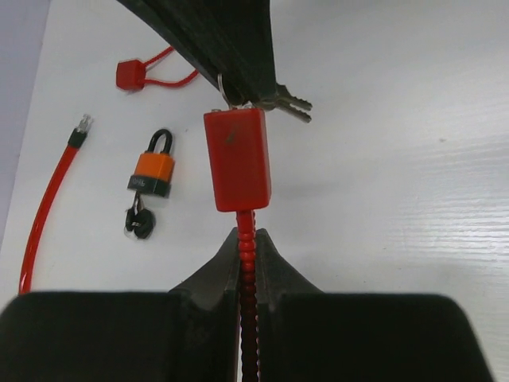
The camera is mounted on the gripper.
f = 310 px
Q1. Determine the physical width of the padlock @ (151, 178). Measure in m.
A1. roughly 0.037 m

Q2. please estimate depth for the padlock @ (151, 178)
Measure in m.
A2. roughly 0.304 m

